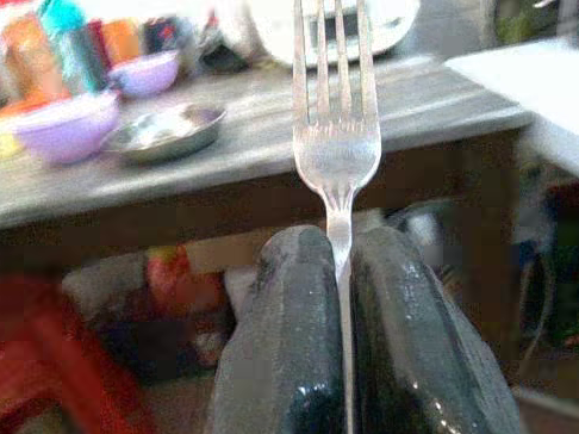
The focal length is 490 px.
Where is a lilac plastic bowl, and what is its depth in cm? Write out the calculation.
Pixel: (78, 122)
Edges: (23, 144), (118, 117)
Apparent span = √((118 - 23)² + (144 - 117)²) = 99 px
True span ≈ 11.9 cm
Depth = focal length × true span / apparent span = 490 × 11.9 / 99 = 58.9 cm
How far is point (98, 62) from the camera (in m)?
0.882
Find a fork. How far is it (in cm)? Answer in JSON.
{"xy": [336, 149], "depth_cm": 12.4}
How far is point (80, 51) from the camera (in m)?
0.842
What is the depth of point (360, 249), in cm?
8.7
